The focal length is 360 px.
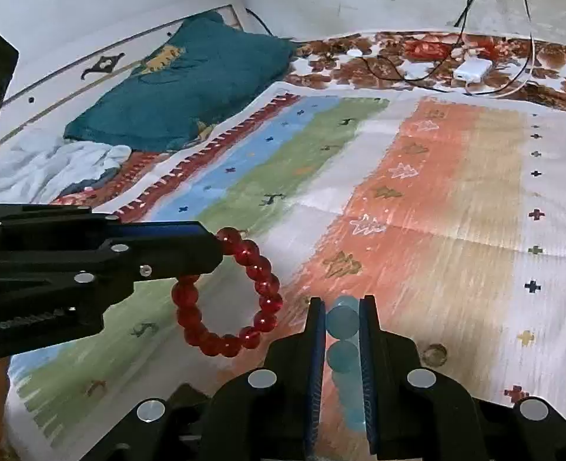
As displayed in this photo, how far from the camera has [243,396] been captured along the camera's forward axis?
2.99 inches

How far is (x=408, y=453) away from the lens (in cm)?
6.4

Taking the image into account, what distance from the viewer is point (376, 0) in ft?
3.025

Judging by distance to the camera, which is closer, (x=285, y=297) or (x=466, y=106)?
(x=285, y=297)

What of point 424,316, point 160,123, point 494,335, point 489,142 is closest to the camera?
point 494,335

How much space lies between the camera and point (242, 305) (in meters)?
0.350

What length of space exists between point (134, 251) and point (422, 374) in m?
0.109

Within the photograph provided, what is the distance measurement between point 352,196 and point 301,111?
35.4 cm

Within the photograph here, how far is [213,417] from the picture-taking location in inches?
2.74

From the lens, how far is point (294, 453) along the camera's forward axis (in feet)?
0.218

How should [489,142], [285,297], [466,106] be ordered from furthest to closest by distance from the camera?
[466,106] → [489,142] → [285,297]

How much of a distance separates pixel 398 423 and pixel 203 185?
0.544 m

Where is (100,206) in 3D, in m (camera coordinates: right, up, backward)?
(-0.327, 0.040, -0.583)

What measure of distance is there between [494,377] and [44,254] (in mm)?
290

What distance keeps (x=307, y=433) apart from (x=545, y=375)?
247 millimetres

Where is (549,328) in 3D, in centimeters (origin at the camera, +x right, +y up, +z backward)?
(22.2, -8.6, -23.7)

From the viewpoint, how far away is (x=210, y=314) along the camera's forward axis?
1.140ft

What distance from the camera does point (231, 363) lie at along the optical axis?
0.976ft

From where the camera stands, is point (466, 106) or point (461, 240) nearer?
point (461, 240)

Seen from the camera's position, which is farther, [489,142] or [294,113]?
[294,113]

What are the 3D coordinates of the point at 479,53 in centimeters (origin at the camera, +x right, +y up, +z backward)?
(50.4, 47.7, -77.6)

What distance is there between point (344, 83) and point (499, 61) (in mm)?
420

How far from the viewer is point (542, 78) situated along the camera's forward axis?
0.624 m
